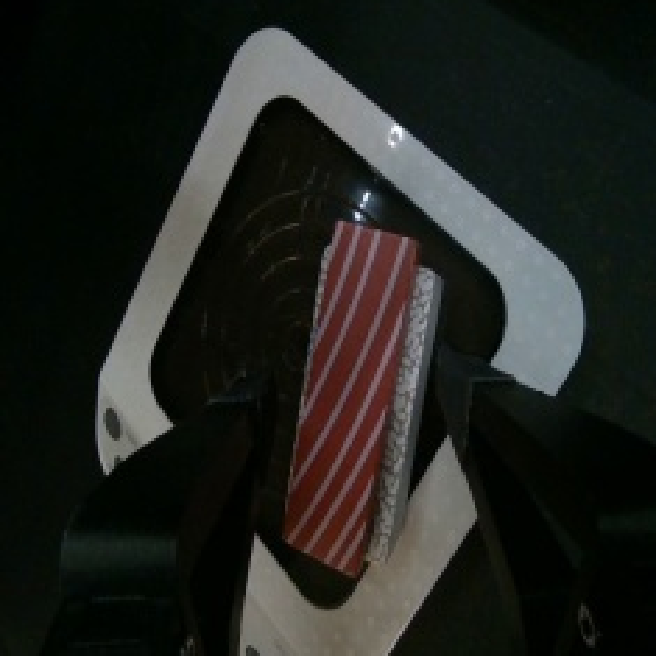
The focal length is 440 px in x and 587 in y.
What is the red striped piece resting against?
The red striped piece is against a white textured block.
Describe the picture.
Two dark gripper fingers are on either side of a red striped piece and a white textured block, above a rounded white-framed object with a dark center.
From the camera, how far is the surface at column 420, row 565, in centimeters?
15.2
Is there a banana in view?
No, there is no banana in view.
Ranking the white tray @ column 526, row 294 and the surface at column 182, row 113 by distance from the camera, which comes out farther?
surface at column 182, row 113
